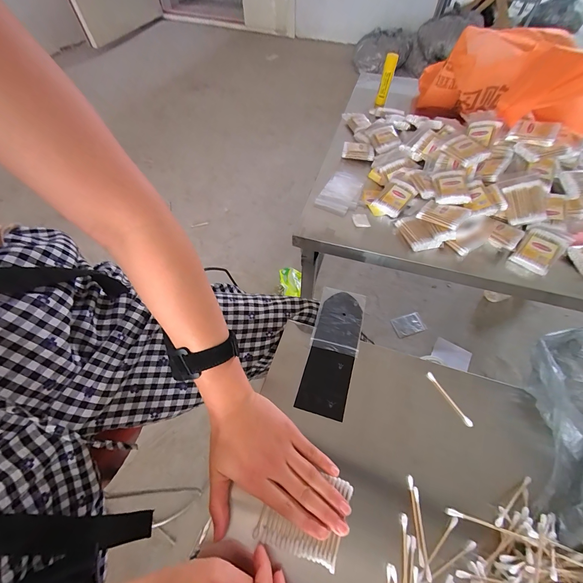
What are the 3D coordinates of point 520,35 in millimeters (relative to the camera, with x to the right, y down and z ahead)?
(441, -491, 534)

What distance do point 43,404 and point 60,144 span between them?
0.256 m

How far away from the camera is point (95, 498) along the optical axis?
310mm

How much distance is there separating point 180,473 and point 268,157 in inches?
58.45

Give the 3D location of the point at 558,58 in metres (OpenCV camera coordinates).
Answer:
(0.459, -0.401, 0.478)

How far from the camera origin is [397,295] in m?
1.017

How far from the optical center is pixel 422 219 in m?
0.507

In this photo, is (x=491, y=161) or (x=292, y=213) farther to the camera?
(x=292, y=213)

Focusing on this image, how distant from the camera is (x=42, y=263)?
29.7 centimetres

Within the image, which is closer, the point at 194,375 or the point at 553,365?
the point at 194,375

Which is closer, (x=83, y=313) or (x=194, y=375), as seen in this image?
(x=194, y=375)

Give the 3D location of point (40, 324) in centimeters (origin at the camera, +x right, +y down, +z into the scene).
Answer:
(-24.0, 3.1, 26.6)

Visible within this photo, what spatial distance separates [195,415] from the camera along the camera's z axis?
0.786 meters

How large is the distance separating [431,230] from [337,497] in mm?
447

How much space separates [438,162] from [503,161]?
0.119m

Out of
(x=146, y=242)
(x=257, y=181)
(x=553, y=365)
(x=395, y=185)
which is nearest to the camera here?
(x=146, y=242)

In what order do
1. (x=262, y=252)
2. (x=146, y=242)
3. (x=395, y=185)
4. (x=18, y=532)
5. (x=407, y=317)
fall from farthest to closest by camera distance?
(x=262, y=252) → (x=407, y=317) → (x=395, y=185) → (x=18, y=532) → (x=146, y=242)

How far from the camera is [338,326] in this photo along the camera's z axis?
0.398 m

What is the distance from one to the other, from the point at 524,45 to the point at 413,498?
81.1 centimetres

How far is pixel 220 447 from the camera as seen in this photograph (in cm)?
29.9

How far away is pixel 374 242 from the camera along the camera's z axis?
518mm

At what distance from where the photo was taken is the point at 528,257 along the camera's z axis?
471 millimetres

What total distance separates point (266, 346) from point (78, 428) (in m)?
0.231
